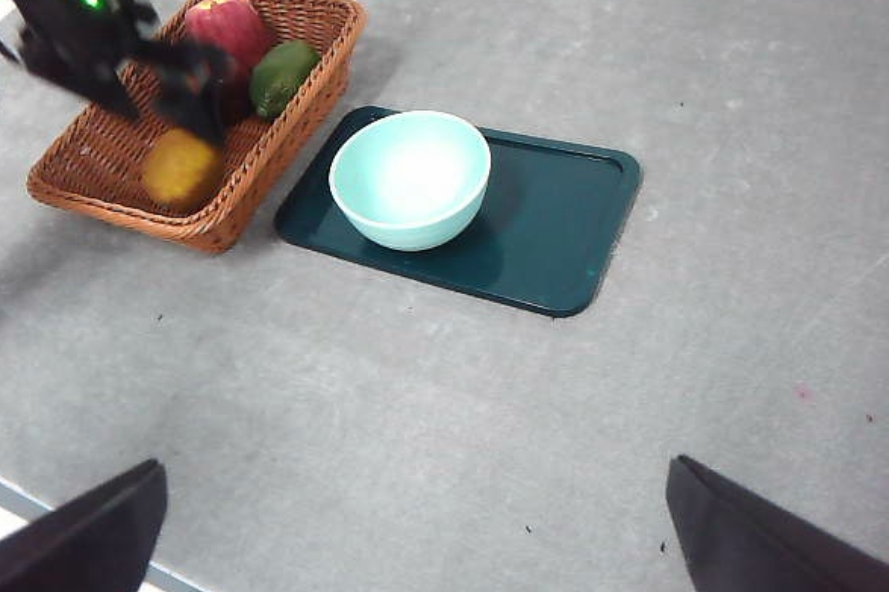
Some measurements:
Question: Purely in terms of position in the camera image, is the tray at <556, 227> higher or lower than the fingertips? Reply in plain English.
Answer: The tray at <556, 227> is higher in the camera image.

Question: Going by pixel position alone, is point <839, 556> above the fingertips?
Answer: No.

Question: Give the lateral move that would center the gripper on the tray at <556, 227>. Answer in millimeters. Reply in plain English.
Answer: To line the gripper up with the tray at <556, 227>, it needs to move 106 millimeters to the right.

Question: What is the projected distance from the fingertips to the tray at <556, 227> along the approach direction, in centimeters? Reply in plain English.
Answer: For the fingertips to be even with the tray at <556, 227>, the arm must advance 40 centimeters.

